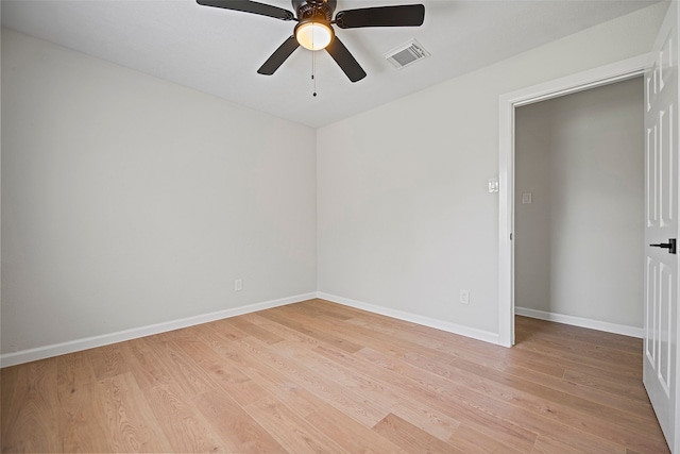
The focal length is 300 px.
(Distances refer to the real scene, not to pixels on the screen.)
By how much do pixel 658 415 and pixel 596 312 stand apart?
1.63 meters

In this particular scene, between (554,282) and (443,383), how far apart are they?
2.07m

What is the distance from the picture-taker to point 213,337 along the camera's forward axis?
2730 mm

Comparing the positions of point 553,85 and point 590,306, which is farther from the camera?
point 590,306

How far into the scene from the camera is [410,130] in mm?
3186

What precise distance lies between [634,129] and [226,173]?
156 inches

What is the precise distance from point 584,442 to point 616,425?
0.27 meters

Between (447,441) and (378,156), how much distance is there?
109 inches

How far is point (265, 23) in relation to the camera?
6.82 ft

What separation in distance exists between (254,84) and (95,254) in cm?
206

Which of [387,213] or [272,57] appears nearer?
[272,57]

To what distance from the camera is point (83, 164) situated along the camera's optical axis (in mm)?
2459

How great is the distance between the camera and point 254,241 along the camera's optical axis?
358 cm

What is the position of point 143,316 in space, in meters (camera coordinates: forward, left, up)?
(2.77, 1.79, -0.81)

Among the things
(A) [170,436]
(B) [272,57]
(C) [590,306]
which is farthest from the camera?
(C) [590,306]

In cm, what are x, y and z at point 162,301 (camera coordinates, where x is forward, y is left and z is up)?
(288, 169, -71)

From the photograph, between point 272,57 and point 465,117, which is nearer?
point 272,57

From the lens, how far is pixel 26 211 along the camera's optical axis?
222cm

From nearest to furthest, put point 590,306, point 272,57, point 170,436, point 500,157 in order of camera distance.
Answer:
point 170,436
point 272,57
point 500,157
point 590,306

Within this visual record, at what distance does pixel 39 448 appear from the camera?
53.9 inches

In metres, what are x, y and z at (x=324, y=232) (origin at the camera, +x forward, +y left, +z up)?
(4.20, 0.21, -0.07)

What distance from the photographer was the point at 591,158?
297cm

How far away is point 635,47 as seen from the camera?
1.98 m
